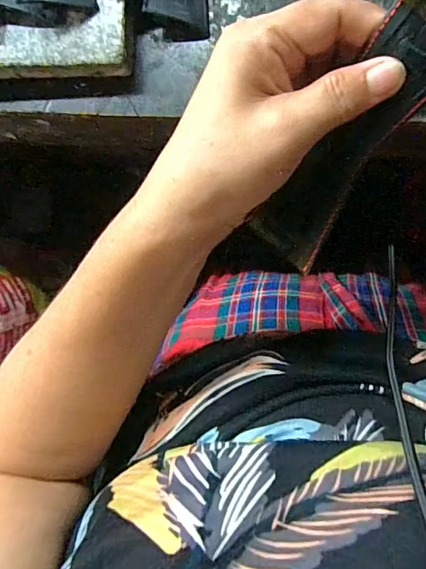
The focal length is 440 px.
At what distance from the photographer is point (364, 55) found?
0.165m

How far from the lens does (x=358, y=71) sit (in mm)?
162

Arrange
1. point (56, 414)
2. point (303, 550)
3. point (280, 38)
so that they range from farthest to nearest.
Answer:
1. point (56, 414)
2. point (303, 550)
3. point (280, 38)

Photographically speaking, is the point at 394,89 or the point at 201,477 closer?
the point at 394,89

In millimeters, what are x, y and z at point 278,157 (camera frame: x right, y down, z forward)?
(27, -51, 166)

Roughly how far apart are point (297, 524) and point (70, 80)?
0.264 metres

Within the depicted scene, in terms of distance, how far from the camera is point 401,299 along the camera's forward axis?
33.1cm

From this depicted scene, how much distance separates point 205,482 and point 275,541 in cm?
4.0

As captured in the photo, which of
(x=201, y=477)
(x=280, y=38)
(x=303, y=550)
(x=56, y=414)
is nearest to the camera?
(x=280, y=38)

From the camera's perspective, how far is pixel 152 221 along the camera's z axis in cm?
18.9

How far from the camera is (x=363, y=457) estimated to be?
0.772 ft

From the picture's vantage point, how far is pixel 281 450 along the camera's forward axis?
0.788 ft

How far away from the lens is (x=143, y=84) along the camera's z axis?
254mm

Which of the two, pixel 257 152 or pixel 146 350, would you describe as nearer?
pixel 257 152

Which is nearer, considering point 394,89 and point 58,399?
point 394,89

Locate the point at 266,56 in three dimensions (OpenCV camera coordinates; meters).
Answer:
(0.021, -0.091, 0.159)

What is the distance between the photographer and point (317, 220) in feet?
0.682

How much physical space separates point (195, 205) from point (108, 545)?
15.8 centimetres

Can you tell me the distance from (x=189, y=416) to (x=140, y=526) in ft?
0.250

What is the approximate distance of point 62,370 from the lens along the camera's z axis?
245mm

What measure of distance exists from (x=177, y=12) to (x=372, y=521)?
279 millimetres

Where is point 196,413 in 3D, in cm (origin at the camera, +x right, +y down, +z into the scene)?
(-0.8, 7.5, 28.6)

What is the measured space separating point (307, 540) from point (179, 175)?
0.554 feet
